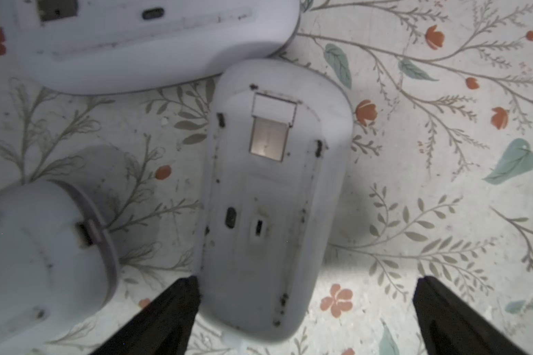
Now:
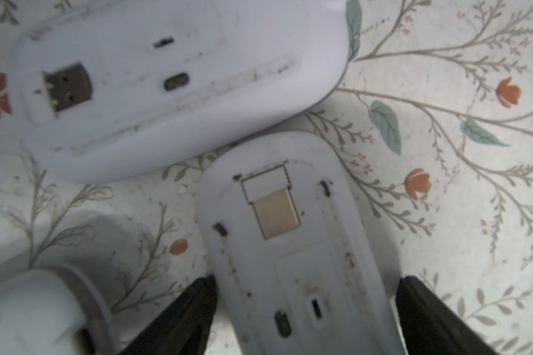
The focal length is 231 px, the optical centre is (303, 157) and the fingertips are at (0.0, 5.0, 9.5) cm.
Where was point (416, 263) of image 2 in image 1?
[368, 179]
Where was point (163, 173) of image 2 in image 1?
[147, 107]
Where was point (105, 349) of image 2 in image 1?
[102, 244]
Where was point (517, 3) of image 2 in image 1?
out of view
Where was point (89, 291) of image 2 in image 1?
[86, 200]
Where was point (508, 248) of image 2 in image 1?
[440, 164]
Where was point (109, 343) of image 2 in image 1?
[104, 242]
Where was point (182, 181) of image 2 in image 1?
[164, 113]
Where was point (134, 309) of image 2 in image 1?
[124, 230]
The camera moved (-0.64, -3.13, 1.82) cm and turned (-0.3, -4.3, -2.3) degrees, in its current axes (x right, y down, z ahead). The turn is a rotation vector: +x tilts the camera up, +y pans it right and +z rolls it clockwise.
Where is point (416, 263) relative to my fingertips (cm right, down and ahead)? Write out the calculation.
Match in image 1: (368, 179)
Lens distortion: small
With the camera's turn undone = (368, 179) rotated by (0.3, 4.3, 2.3) degrees = (386, 181)
Shift in y = 181 − 263 = -82 px
Pixels from centre = 181 − 157 = 24 px
Depth = (focal length × move down − pixels from centre × move ahead) / shift = (231 × (-3.13) − 24 × 1.82) / (-82) = (-723.03 − 43.68) / (-82) = -766.71 / (-82) = 9.4 cm
Right of the camera ≈ 4.6 cm
Down from the camera ≈ 4.0 cm
Offset = (right, down, depth) − fingertips = (4.6, 4.0, 9.4) − (0.0, 5.0, 9.5) = (4.6, -1.0, -0.1) cm
Between the fingers? maybe
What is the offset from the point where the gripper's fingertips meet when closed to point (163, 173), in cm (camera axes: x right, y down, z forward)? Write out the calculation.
Match in image 1: (147, 107)
Lens distortion: small
With the camera's turn undone = (147, 107) rotated by (0.3, 4.3, 2.3) degrees = (173, 102)
Shift in y = 102 − 173 = -71 px
Pixels from centre = 102 − 157 = -55 px
Depth = (focal length × move down − pixels from centre × move ahead) / shift = (231 × (-3.13) − (-55) × 1.82) / (-71) = (-723.03 − (-100.1)) / (-71) = -622.93 / (-71) = 8.8 cm
Right of the camera = (x − centre x) × depth / focal length = (163 − 303) × 8.8 / 231 = -5.3 cm
Down from the camera = (y − centre y) × depth / focal length = (173 − 157) × 8.8 / 231 = 0.6 cm
Offset = (right, down, depth) − fingertips = (-5.3, 0.6, 8.8) − (0.0, 5.0, 9.5) = (-5.3, -4.4, -0.7) cm
Between the fingers? no
